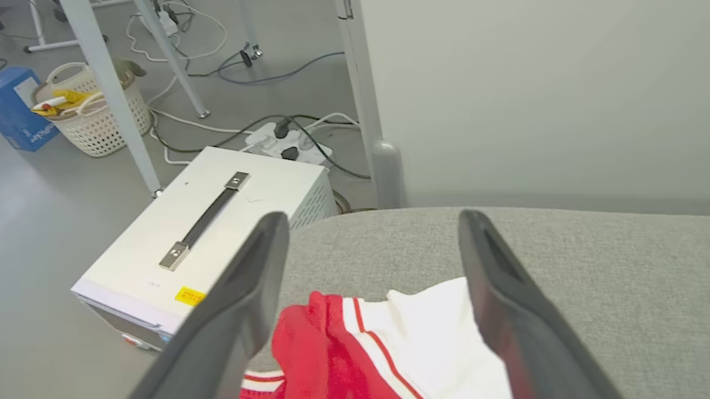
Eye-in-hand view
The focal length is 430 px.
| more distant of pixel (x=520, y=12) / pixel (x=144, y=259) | Pixel (x=144, y=259). |
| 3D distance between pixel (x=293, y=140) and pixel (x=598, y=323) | 80.7cm. |
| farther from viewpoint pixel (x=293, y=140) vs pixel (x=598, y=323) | Pixel (x=293, y=140). |
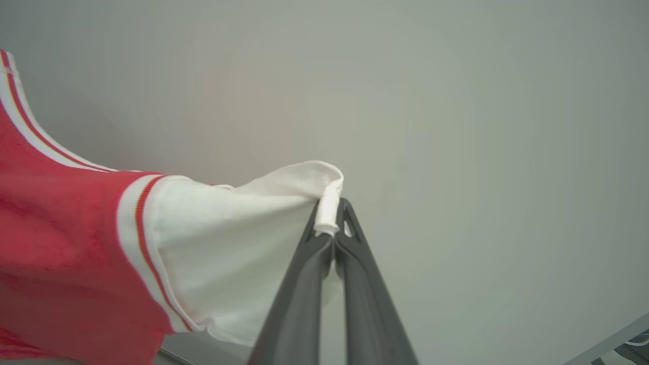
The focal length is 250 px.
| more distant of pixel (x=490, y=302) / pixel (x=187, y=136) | Pixel (x=490, y=302). |
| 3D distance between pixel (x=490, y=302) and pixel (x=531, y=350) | 13.0cm. |
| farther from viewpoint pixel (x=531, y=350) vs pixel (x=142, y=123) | Pixel (x=531, y=350). |
